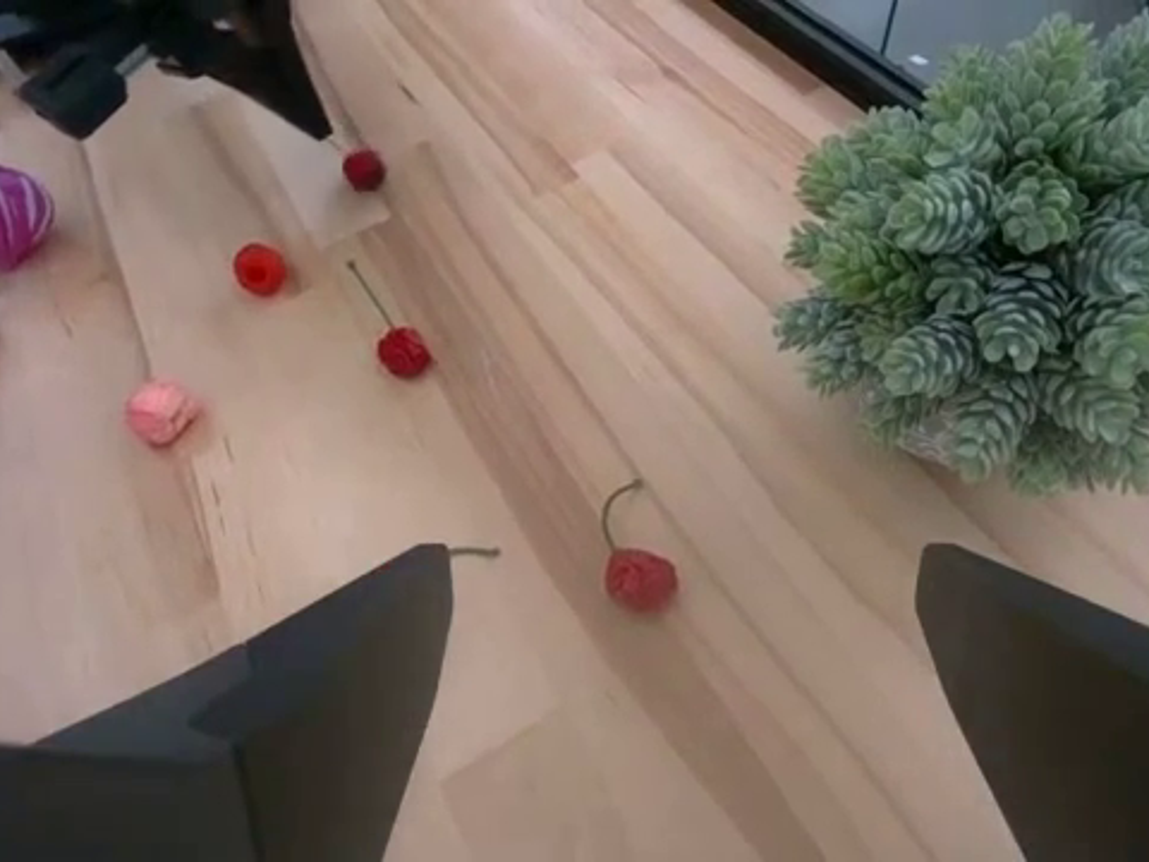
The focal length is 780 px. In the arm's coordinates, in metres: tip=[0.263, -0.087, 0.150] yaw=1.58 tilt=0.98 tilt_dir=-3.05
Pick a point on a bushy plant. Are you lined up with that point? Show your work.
Bushy plant: pixel (1037, 247)
Spot straight below the gripper: (721, 795)
Error right in the image ≈ 0.089 m
Error up in the image ≈ 0.103 m
Image right, in the arm's axes = (cos(yaw), sin(yaw)) = (cos(1.58), sin(1.58)) = (-0.009, 1.000)
Image up, in the arm's axes = (-sin(yaw), cos(yaw)) = (-1.000, -0.009)
Move = error right × image right + error up × image up = 0.089 × (-0.009, 1.000) + 0.103 × (-1.000, -0.009) = (-0.104, 0.088) m
New position = tip + move = (0.263, -0.087) + (-0.104, 0.088) = (0.159, 0.001) m
Distance to move = √((-0.104)² + 0.088²) = 0.136 m
Lined up (within 0.02 m)? 0.136 ≥ 0.02, so no
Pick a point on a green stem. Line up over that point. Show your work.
Green stem: pixel (637, 482)
Spot straight below the gripper: (721, 795)
Error right in the image ≈ -0.025 m
Error up in the image ≈ 0.114 m
Image right, in the arm's axes = (cos(yaw), sin(yaw)) = (cos(1.58), sin(1.58)) = (-0.009, 1.000)
Image up, in the arm's axes = (-sin(yaw), cos(yaw)) = (-1.000, -0.009)
Move = error right × image right + error up × image up = -0.025 × (-0.009, 1.000) + 0.114 × (-1.000, -0.009) = (-0.114, -0.026) m
New position = tip + move = (0.263, -0.087) + (-0.114, -0.026) = (0.149, -0.113) m
Distance to move = √((-0.114)² + (-0.026)²) = 0.117 m
Lined up to begin with (within 0.02 m)? 0.117 ≥ 0.02, so no
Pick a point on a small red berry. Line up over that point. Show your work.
Small red berry: pixel (259, 264)
Spot straight below the gripper: (721, 795)
Error right in the image ≈ -0.203 m
Error up in the image ≈ 0.232 m
Image right, in the arm's axes = (cos(yaw), sin(yaw)) = (cos(1.58), sin(1.58)) = (-0.009, 1.000)
Image up, in the arm's axes = (-sin(yaw), cos(yaw)) = (-1.000, -0.009)
Move = error right × image right + error up × image up = -0.203 × (-0.009, 1.000) + 0.232 × (-1.000, -0.009) = (-0.230, -0.205) m
New position = tip + move = (0.263, -0.087) + (-0.230, -0.205) = (0.033, -0.292) m
Distance to move = √((-0.230)² + (-0.205)²) = 0.308 m
Lined up to begin with (within 0.02 m)? 0.308 ≥ 0.02, so no
